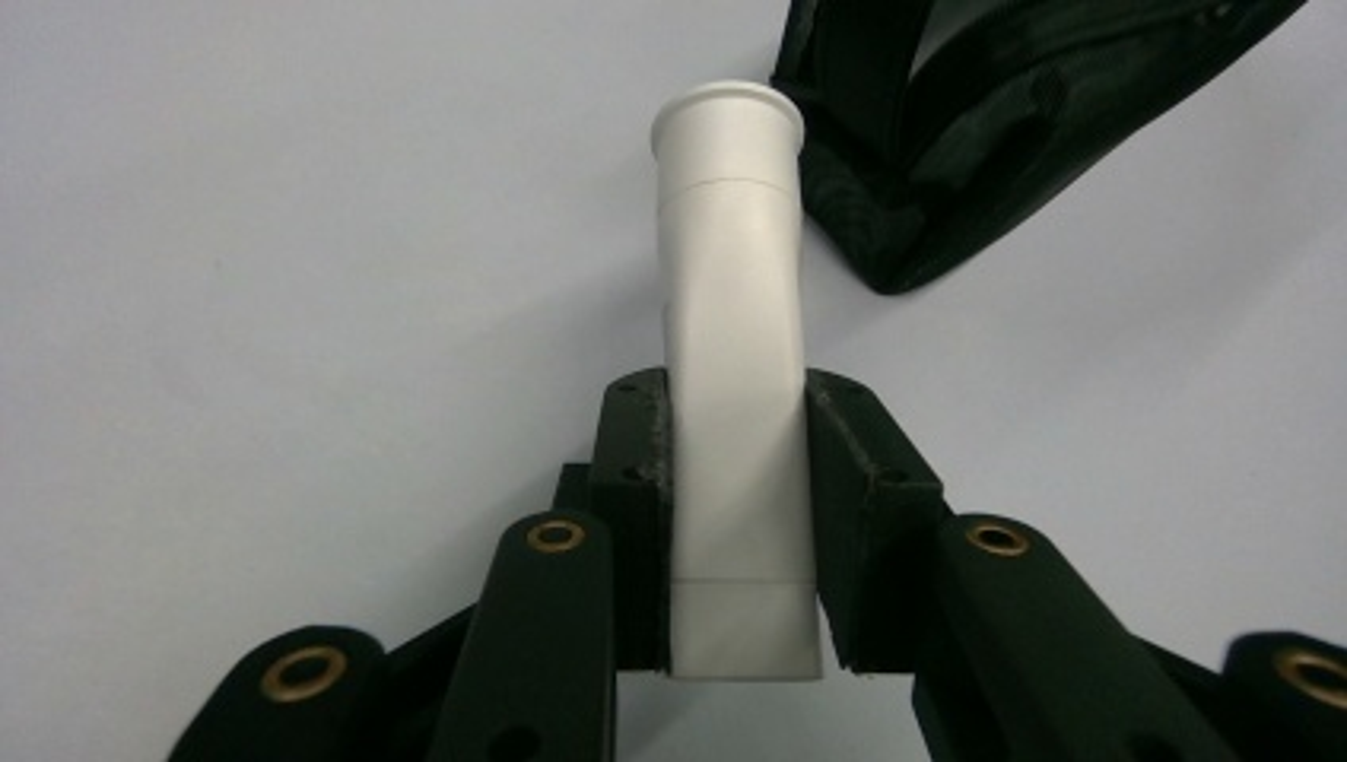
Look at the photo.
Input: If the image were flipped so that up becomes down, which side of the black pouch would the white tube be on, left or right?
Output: Left
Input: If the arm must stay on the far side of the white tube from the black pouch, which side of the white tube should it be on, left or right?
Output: Left
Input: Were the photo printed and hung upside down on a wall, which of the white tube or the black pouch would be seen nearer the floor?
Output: The black pouch
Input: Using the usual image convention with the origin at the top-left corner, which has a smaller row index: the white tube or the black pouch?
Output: The black pouch
